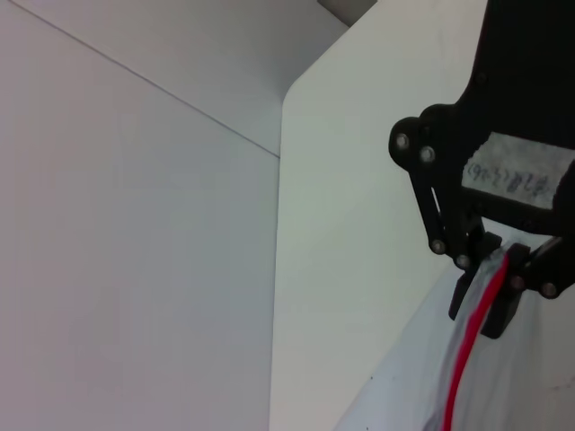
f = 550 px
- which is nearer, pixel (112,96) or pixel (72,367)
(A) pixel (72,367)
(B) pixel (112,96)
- (A) pixel (72,367)
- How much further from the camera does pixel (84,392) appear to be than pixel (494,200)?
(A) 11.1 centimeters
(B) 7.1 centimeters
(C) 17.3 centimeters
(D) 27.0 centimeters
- (D) 27.0 centimeters
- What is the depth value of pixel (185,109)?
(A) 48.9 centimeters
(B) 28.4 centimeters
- (A) 48.9 centimeters
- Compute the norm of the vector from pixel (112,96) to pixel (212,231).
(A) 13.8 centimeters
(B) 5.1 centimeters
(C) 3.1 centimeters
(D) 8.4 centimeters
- (A) 13.8 centimeters
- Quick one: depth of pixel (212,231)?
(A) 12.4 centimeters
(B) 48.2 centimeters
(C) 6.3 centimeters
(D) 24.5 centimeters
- (B) 48.2 centimeters
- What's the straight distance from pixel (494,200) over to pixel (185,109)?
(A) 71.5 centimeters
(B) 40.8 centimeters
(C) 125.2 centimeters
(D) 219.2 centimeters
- (B) 40.8 centimeters
